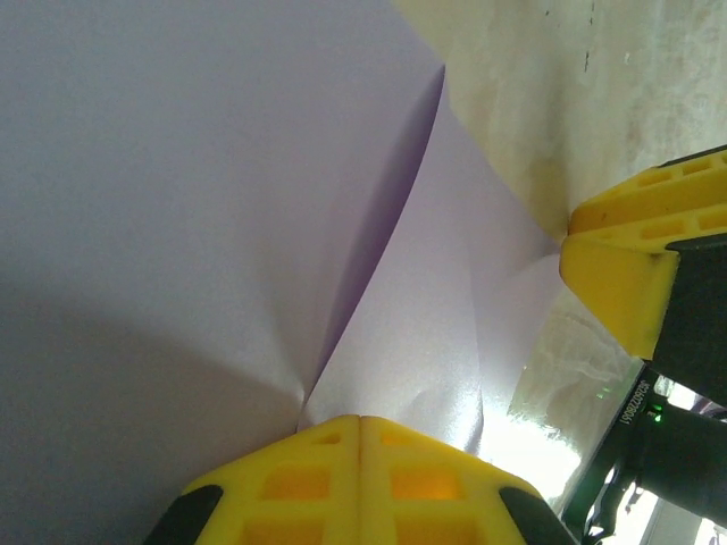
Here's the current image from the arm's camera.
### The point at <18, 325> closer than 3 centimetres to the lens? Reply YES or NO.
NO

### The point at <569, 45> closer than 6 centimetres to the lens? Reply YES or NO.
NO

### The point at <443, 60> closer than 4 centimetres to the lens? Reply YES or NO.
NO

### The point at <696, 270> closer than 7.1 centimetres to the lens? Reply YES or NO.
NO

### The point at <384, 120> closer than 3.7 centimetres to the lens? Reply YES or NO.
NO

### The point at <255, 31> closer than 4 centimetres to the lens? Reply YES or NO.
NO

